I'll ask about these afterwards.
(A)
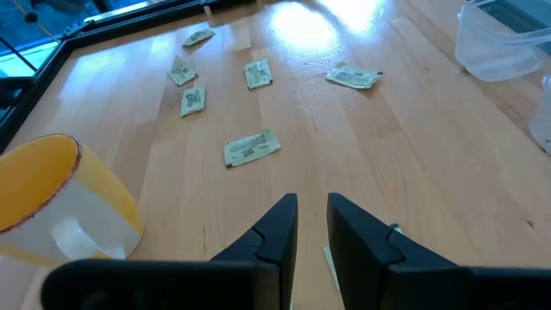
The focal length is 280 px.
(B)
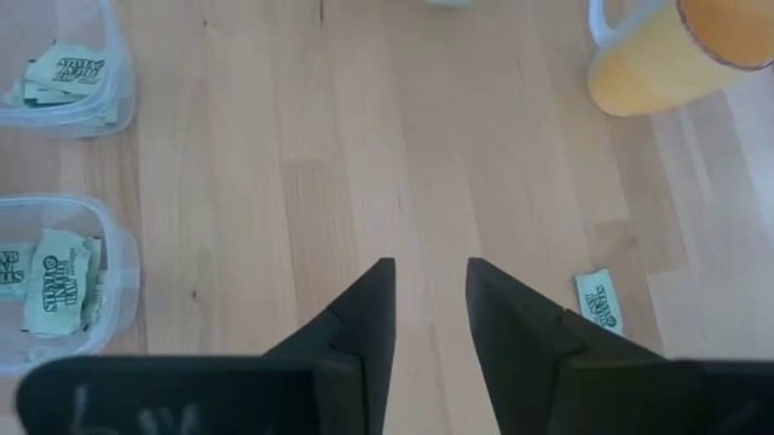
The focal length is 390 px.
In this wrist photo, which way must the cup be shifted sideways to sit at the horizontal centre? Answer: left
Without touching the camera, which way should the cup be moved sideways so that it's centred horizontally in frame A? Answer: right
